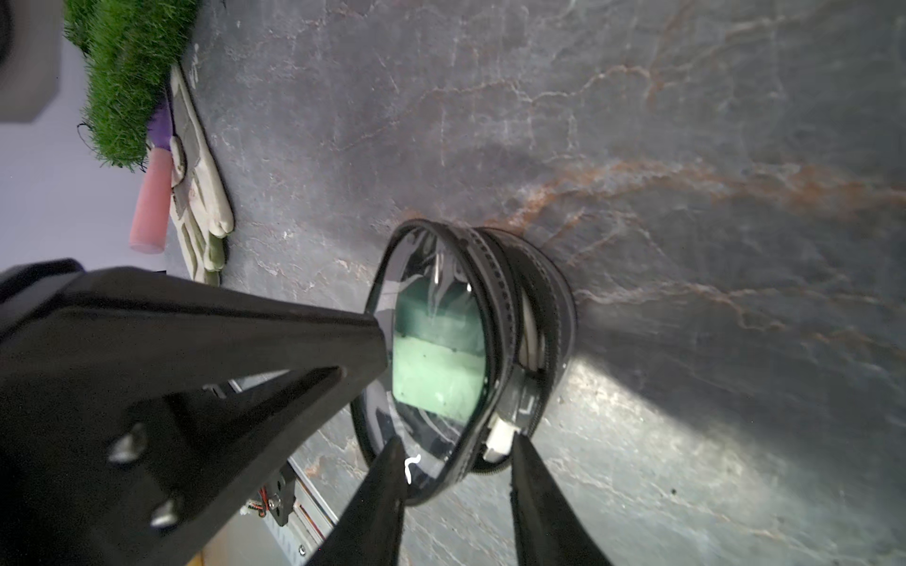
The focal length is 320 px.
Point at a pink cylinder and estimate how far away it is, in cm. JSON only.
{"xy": [152, 207], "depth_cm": 30.4}
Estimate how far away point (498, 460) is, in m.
0.11
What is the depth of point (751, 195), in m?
0.09
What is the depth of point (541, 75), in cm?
11.3
